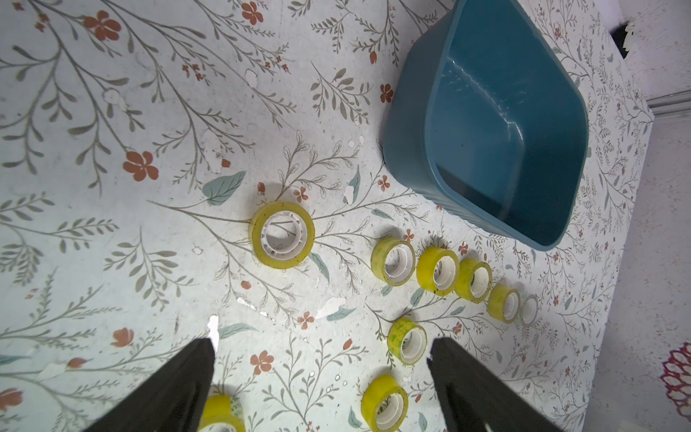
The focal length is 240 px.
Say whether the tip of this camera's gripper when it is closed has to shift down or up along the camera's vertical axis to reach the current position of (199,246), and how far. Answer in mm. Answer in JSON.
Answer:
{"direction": "up", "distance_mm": 29}

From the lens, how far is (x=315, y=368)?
227mm

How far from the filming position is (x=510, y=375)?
382mm

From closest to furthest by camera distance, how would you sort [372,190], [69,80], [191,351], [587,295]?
[191,351], [69,80], [372,190], [587,295]

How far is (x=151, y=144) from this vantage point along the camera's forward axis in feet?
0.529

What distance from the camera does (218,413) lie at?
0.568 ft

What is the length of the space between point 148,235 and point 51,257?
0.155ft

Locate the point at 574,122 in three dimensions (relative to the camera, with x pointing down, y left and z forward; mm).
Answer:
(-99, -284, 278)

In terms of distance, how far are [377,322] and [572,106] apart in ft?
1.004

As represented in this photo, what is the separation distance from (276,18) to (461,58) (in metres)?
0.191

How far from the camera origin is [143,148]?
0.159 metres

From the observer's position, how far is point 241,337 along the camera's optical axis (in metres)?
0.193

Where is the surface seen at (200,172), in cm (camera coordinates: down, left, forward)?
(-2.8, 9.3, 17.5)

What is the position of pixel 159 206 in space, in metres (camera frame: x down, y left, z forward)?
(-0.005, 0.115, 0.165)

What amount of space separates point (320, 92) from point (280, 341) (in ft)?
0.674

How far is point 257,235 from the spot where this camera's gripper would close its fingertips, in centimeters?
10.4

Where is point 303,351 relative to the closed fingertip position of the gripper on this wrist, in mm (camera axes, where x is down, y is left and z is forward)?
(66, 23, 124)

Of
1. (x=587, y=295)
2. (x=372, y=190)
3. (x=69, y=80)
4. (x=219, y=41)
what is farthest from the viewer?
(x=587, y=295)

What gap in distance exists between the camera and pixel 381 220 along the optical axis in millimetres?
250

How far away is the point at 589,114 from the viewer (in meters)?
0.432

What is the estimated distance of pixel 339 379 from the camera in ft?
0.791

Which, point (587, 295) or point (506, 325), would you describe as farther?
point (587, 295)

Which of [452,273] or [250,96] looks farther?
[452,273]

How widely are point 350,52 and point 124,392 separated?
30.4cm

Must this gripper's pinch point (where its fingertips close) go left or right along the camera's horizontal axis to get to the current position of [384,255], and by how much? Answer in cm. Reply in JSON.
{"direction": "right", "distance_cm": 5.3}

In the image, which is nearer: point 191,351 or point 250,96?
point 191,351

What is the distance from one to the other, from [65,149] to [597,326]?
2.867ft
